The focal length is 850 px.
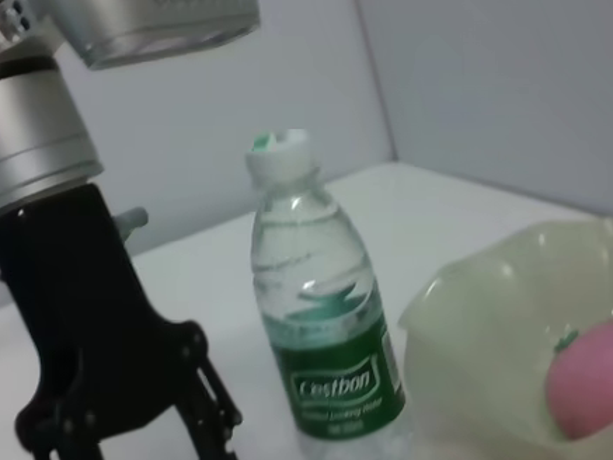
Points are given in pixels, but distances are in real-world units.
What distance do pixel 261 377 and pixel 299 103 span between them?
1.304ft

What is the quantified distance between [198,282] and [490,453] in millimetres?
359

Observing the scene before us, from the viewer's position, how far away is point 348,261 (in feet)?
1.296

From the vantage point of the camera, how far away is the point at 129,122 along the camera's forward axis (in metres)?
0.820

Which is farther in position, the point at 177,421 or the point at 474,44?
the point at 474,44

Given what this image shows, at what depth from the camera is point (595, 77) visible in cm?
60.5

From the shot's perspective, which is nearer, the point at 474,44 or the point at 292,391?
the point at 292,391

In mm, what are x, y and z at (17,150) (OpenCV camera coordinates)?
(-104, -29, 302)

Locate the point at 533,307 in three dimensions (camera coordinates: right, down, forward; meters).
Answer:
(0.130, 0.045, 0.497)

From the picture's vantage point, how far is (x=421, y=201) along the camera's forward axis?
78.3cm

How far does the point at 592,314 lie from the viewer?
0.496 meters

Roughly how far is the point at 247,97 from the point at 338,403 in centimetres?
50.5

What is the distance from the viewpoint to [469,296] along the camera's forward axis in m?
0.489

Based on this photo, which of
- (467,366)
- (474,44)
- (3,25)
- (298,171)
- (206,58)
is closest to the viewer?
(3,25)

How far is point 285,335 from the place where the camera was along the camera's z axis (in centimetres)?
40.0

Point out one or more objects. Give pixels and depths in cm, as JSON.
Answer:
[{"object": "bottle", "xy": [326, 338], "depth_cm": 39.3}, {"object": "plate", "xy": [508, 333], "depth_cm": 48.7}]

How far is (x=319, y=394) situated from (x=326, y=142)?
0.519m

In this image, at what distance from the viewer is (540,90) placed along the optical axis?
2.167 feet
